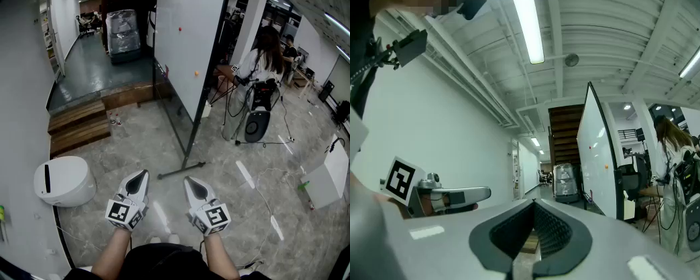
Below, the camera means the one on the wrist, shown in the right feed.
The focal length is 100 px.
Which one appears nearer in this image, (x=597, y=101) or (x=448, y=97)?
(x=597, y=101)

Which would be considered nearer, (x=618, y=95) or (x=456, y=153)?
(x=456, y=153)

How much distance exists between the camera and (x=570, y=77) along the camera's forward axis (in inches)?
66.88

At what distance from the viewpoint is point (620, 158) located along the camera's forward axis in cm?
152.4

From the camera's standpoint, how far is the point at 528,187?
393.0 cm

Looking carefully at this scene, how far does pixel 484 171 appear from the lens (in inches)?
73.79

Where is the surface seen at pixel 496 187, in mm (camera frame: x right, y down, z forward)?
(-662, 1059, 2120)

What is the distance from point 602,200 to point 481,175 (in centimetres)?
188.2

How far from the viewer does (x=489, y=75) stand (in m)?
1.503

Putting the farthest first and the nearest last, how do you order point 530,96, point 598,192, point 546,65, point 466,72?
point 530,96, point 546,65, point 466,72, point 598,192

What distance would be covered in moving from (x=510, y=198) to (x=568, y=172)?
1769 millimetres

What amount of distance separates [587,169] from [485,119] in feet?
7.051

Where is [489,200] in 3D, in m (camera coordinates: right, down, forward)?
(-0.736, 1.211, 1.799)

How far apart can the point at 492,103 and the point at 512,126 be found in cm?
99.6

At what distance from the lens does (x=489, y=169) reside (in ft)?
6.710

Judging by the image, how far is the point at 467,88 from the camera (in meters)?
1.512

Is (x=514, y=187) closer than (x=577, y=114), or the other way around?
(x=577, y=114)

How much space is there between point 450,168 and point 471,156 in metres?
0.454

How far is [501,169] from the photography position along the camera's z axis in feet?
8.050

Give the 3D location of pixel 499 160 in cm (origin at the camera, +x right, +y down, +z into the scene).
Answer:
(-64.1, 51.4, 243.4)

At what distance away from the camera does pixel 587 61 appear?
1314 mm

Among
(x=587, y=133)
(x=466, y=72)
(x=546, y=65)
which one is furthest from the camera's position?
(x=546, y=65)

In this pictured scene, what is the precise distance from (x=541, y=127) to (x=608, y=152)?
119.79 inches
